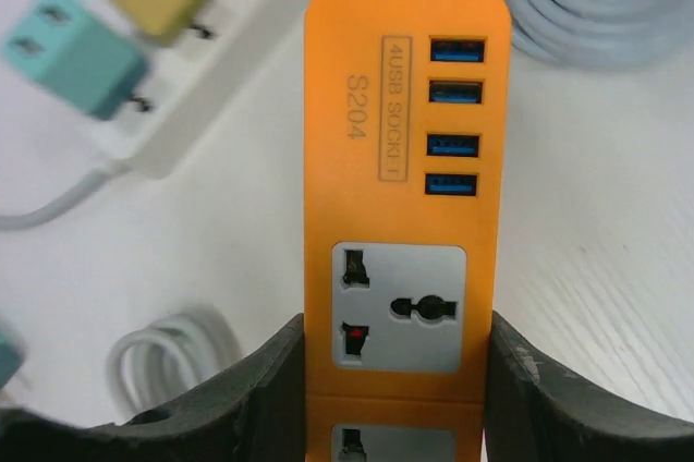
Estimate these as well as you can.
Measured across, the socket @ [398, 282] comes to 3.3 centimetres.
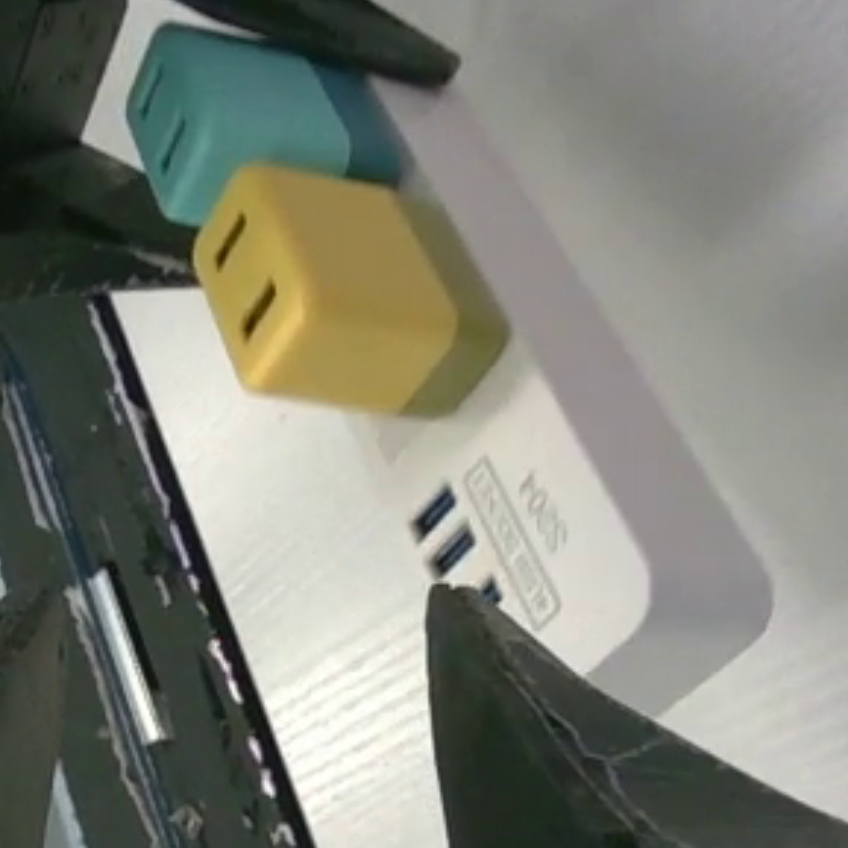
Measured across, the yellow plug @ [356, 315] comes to 5.8 centimetres.
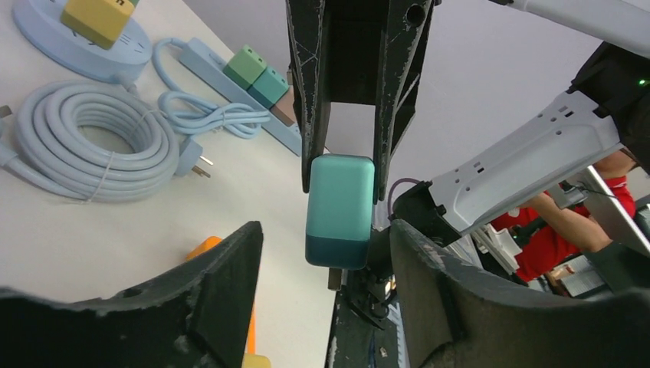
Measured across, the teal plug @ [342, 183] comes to 2.6 centimetres.
